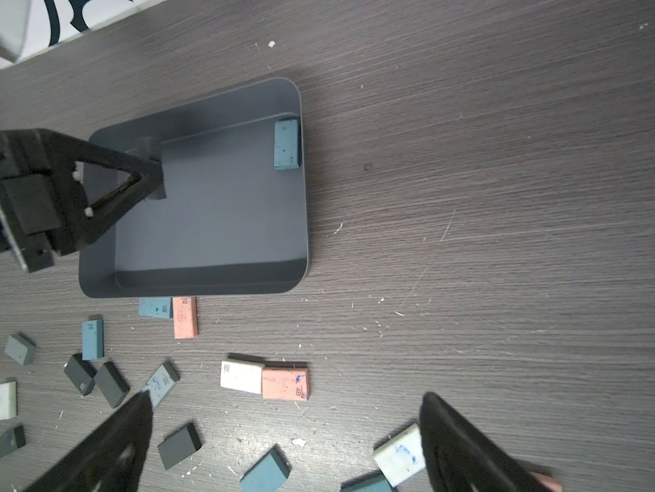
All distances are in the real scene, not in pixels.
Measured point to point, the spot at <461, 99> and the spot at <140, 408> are 30.1 centimeters apart.
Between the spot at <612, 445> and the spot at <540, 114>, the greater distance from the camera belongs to the spot at <540, 114>.
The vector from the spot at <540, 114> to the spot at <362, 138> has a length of 13.9 centimeters.
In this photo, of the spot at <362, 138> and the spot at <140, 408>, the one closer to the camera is the spot at <140, 408>.
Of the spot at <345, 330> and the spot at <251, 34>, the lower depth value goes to the spot at <345, 330>.
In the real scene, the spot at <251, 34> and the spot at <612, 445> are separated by 46.6 centimeters, point to point.
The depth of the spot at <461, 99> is 25.9 centimeters.
